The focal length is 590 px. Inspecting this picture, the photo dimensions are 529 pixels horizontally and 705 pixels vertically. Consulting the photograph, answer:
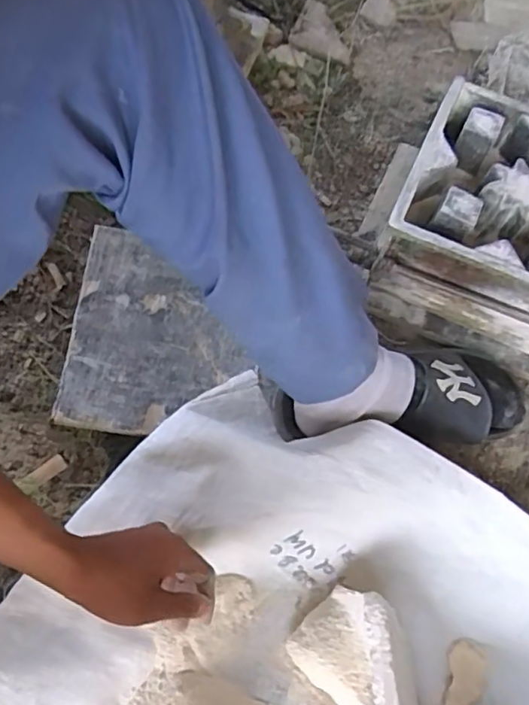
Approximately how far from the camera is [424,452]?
1.912ft

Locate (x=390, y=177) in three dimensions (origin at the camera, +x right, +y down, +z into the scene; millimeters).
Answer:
(169, -235, 813)

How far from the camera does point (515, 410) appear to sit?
63.2cm

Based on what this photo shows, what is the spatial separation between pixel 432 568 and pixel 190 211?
43.8 centimetres

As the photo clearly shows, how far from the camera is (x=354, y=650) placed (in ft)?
1.799

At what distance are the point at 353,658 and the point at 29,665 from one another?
0.297 meters

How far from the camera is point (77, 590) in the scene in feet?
1.400

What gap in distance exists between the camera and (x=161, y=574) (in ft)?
1.482

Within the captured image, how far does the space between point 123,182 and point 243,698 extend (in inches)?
18.66

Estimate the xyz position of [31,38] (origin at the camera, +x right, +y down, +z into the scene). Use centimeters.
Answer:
(-12.6, -16.9, 31.9)

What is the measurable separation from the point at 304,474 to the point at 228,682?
213 mm

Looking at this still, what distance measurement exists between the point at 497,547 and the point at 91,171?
508 millimetres

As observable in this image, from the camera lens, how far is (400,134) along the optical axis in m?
0.831

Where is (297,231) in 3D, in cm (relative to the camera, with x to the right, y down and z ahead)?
(2.6, -9.5, 47.3)

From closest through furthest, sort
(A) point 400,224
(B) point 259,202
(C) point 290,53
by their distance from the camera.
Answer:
(B) point 259,202, (A) point 400,224, (C) point 290,53

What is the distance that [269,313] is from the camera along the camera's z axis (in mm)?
501

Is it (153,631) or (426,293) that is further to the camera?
(426,293)

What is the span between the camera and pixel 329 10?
2.952 ft

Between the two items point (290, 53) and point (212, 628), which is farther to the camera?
point (290, 53)

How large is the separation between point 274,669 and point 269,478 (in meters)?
0.184

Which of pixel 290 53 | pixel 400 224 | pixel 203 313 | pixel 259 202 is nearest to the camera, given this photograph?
pixel 259 202

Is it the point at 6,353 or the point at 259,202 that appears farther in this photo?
the point at 6,353

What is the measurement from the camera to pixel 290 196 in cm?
45.9
